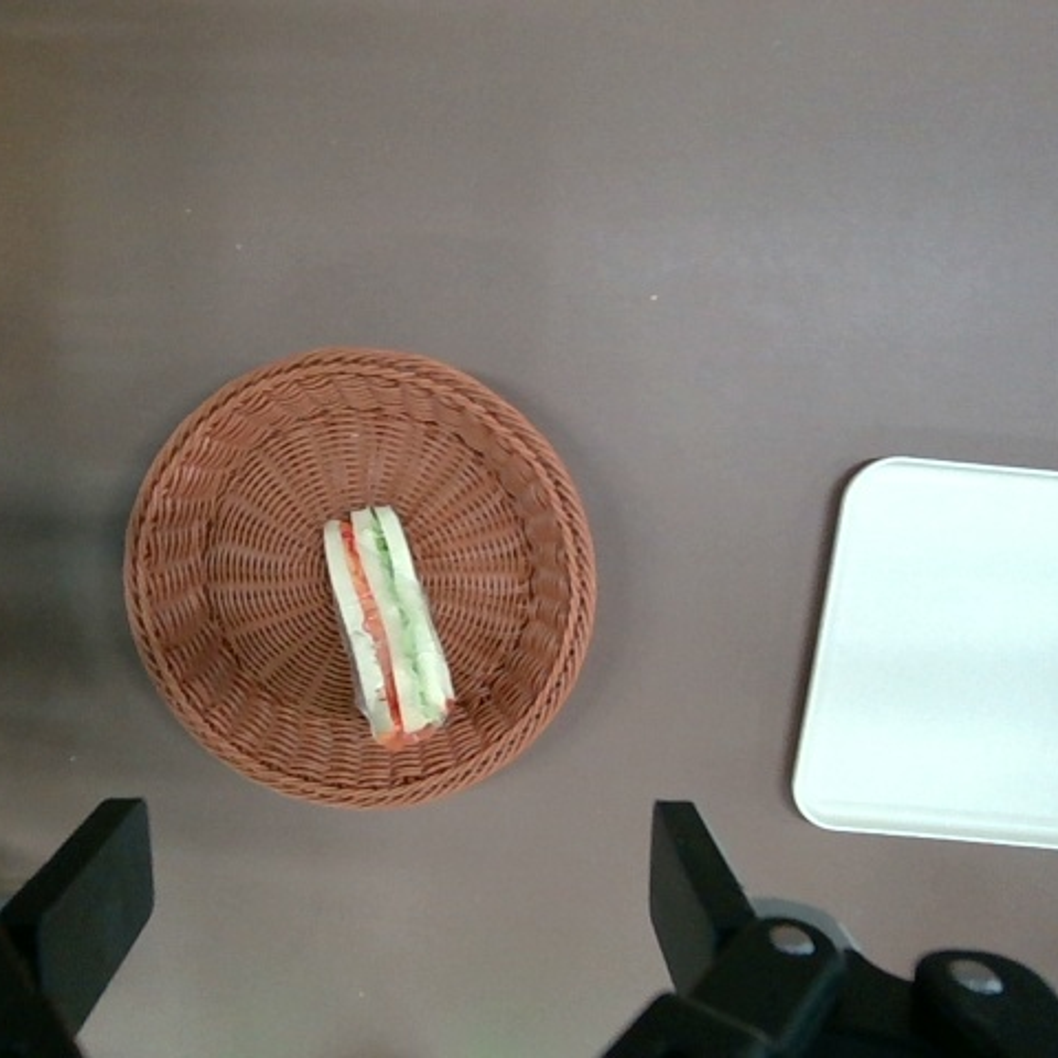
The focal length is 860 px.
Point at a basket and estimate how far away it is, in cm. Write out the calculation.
Location: (223, 576)
Opposite edges: (124, 579), (594, 579)
Apparent size = 594 − 124 = 470 px
True size ≈ 28.9 cm
Depth = focal length × true size / apparent size = 860 × 28.9 / 470 = 52.9 cm
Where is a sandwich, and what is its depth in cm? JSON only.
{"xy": [384, 624], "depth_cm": 50.0}
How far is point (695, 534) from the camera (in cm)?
57.2
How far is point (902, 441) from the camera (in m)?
0.557
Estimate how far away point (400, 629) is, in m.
0.499
